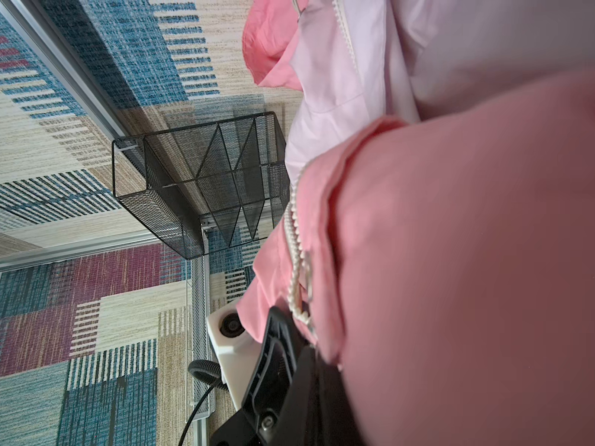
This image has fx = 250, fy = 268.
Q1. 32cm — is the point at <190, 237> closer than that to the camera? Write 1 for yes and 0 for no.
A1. 0

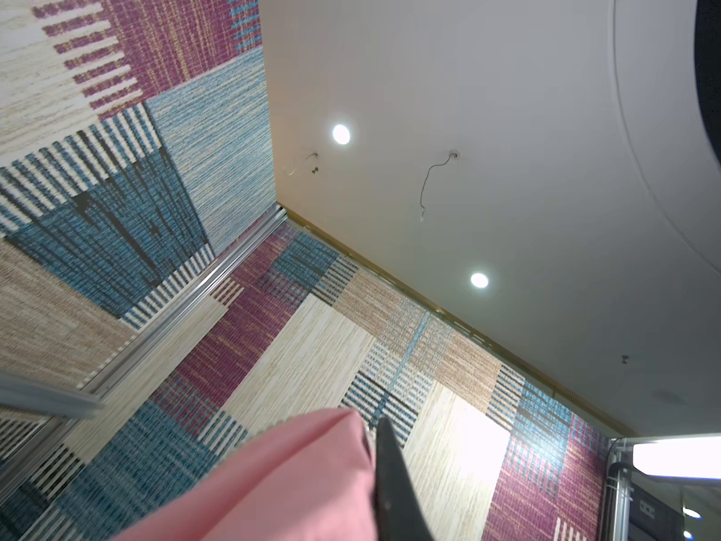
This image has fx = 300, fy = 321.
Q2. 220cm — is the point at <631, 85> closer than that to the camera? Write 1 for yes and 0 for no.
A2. 1

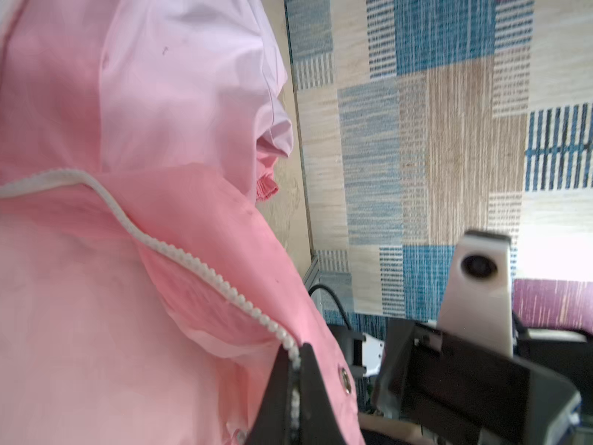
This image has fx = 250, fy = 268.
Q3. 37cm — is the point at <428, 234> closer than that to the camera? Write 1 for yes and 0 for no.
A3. 0

